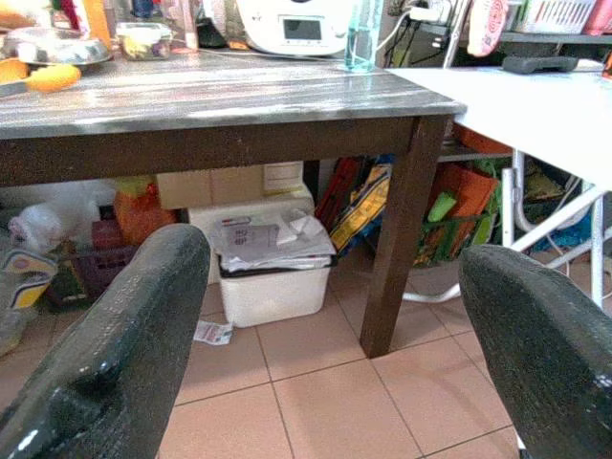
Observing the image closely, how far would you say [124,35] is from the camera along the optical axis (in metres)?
0.77

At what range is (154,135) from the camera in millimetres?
520

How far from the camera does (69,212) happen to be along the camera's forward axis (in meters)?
1.09

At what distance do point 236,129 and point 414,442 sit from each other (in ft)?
2.53

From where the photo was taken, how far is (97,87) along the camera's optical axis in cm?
61.1

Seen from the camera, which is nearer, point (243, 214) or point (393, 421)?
point (393, 421)

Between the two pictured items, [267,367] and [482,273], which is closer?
[482,273]

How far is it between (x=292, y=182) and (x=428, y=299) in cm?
53.8

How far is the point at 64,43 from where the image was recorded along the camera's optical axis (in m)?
0.65

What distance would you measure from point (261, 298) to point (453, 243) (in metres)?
0.71

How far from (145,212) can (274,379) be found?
577 millimetres

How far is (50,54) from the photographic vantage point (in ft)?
2.09

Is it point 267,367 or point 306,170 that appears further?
point 306,170

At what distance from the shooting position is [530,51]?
1.03m

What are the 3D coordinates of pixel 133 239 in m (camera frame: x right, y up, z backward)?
(-0.502, -0.028, -1.121)

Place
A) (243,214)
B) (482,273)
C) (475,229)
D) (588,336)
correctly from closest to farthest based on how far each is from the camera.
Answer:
(588,336)
(482,273)
(243,214)
(475,229)

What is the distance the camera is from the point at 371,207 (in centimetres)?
111.0

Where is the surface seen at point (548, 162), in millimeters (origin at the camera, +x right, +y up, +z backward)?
(364, 102, -578)

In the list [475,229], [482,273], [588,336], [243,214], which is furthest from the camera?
[475,229]

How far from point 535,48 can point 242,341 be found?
113.1cm

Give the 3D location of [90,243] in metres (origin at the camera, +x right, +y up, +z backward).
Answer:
(-0.621, -0.039, -1.108)

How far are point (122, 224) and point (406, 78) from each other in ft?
2.78

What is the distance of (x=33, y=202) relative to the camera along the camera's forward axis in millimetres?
1071
